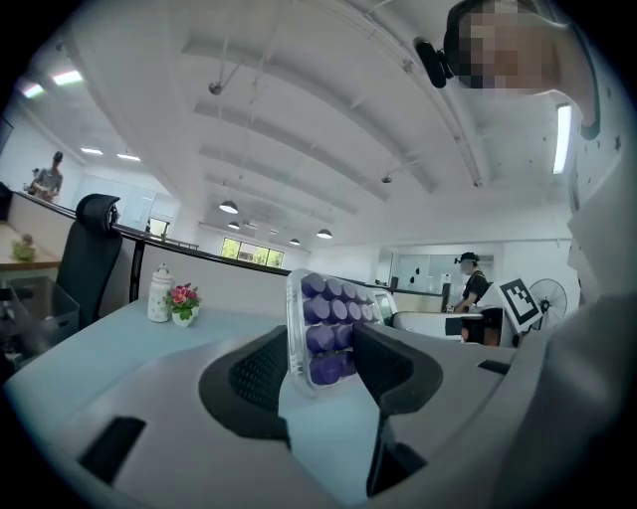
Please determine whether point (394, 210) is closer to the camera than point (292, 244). yes
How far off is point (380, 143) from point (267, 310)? 9.9ft
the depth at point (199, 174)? 12.0ft
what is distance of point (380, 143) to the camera 7.2ft
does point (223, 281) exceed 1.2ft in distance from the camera yes
